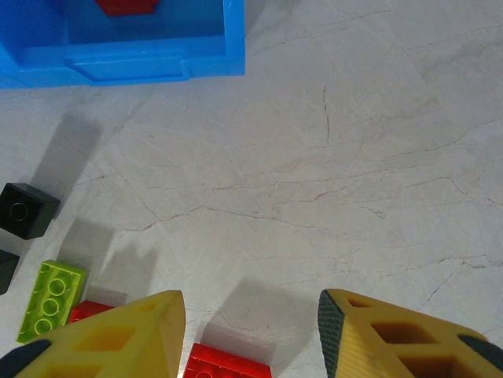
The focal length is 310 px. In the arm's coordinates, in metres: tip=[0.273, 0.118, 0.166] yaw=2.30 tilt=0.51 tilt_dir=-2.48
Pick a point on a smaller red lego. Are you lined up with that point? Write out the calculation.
Smaller red lego: pixel (208, 362)
Spot straight below the gripper: (245, 243)
Error right in the image ≈ -0.028 m
Error up in the image ≈ -0.084 m
Image right, in the arm's axes = (cos(yaw), sin(yaw)) = (cos(2.30), sin(2.30)) = (-0.666, 0.746)
Image up, in the arm's axes = (-sin(yaw), cos(yaw)) = (-0.746, -0.666)
Move = error right * image right + error up * image up = -0.028 * (-0.666, 0.746) + (-0.084) * (-0.746, -0.666) = (0.081, 0.035) m
Goal = tip + move = (0.273, 0.118) + (0.081, 0.035) = (0.354, 0.153) m
Length of the move = sqrt(0.081^2 + 0.035^2) = 0.088 m
Lined up (within 0.02 m)? 0.088 >= 0.02, so no
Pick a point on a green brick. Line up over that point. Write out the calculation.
Green brick: pixel (60, 283)
Spot straight below the gripper: (245, 243)
Error right in the image ≈ -0.143 m
Error up in the image ≈ -0.028 m
Image right, in the arm's axes = (cos(yaw), sin(yaw)) = (cos(2.30), sin(2.30)) = (-0.666, 0.746)
Image up, in the arm's axes = (-sin(yaw), cos(yaw)) = (-0.746, -0.666)
Move = error right * image right + error up * image up = -0.143 * (-0.666, 0.746) + (-0.028) * (-0.746, -0.666) = (0.116, -0.088) m
Goal = tip + move = (0.273, 0.118) + (0.116, -0.088) = (0.389, 0.030) m
Length of the move = sqrt(0.116^2 + (-0.088)^2) = 0.146 m
Lined up before the move (within 0.02 m)? 0.146 >= 0.02, so no
